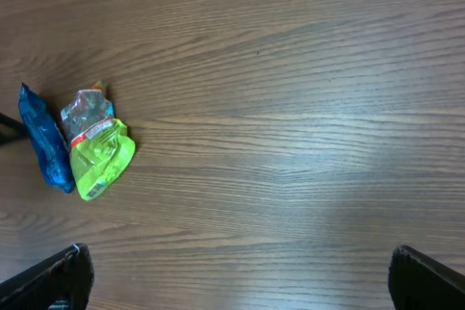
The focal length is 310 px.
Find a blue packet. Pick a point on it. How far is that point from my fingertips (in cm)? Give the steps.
Where the fingertips would meet: pixel (238, 261), depth ≈ 9.5 cm
Blue packet: pixel (47, 142), depth ≈ 49.4 cm
Forward = object depth − fingertip depth = 49.4 − 9.5 = 39.9 cm
Right of the fingertips ≈ -30.5 cm
Down from the fingertips ≈ -4.2 cm
Straight-line distance = √(forward² + right² + down²) = √(39.9² + (-30.5)² + (-4.2)²) = 50.4 cm
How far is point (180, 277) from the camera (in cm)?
45.3
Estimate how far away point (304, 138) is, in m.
0.407
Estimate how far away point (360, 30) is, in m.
0.392
